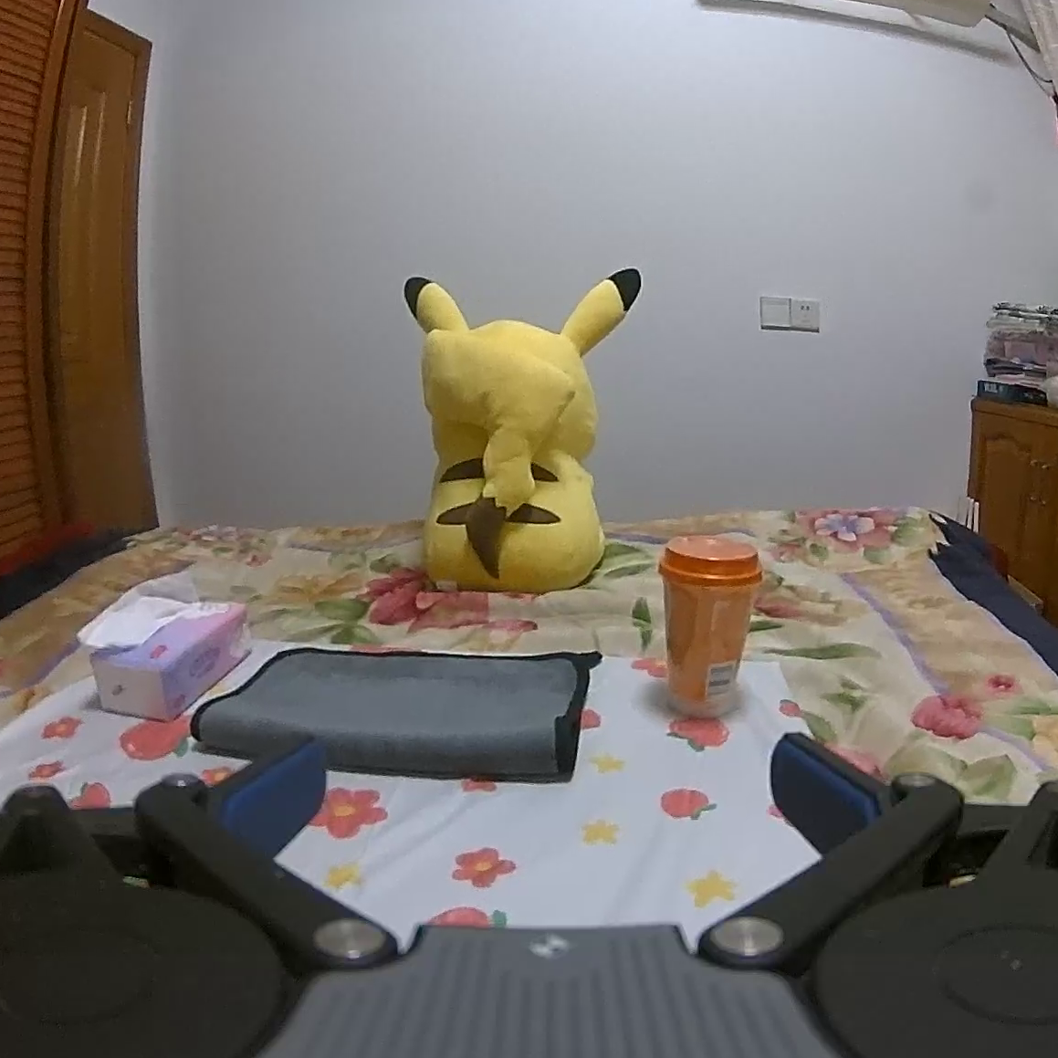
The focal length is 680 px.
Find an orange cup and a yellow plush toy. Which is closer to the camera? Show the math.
Orange cup: at (713, 578), depth: about 48.6 cm
Yellow plush toy: at (505, 388), depth: about 77.8 cm
Depths: 48.6 < 77.8
Answer: orange cup
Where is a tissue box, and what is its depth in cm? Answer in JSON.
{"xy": [185, 656], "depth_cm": 52.8}
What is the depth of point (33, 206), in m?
0.74
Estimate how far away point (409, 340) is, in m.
1.76
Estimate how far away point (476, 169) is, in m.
1.59
